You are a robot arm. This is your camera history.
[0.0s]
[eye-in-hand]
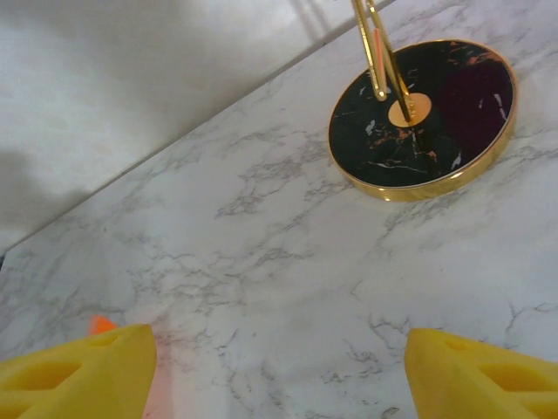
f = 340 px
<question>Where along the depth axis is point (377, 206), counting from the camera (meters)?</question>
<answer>0.297</answer>
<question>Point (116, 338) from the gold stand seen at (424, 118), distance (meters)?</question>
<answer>0.276</answer>
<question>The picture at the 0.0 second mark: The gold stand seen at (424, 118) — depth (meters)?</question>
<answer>0.281</answer>
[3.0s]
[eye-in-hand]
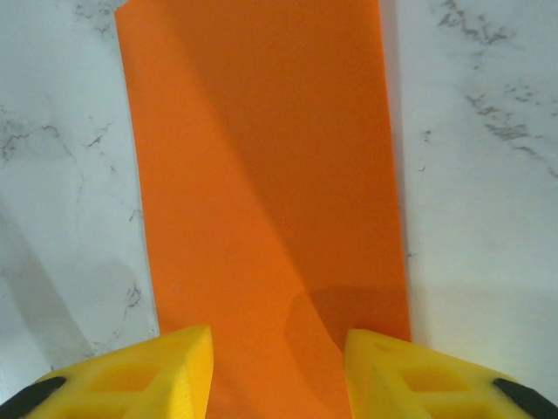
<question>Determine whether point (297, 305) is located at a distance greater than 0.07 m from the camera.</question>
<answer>yep</answer>
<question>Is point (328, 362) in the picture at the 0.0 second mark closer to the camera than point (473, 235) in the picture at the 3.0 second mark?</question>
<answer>nope</answer>
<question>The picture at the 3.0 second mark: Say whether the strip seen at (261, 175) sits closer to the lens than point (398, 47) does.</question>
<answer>nope</answer>
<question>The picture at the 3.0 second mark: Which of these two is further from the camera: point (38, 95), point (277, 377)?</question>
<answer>point (38, 95)</answer>
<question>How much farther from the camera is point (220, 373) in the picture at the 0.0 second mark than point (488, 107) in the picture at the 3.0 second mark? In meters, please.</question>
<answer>0.242</answer>
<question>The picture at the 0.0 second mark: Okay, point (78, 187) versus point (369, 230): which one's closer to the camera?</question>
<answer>point (369, 230)</answer>
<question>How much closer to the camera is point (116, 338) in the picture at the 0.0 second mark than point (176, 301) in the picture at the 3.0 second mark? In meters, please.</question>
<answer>0.052</answer>
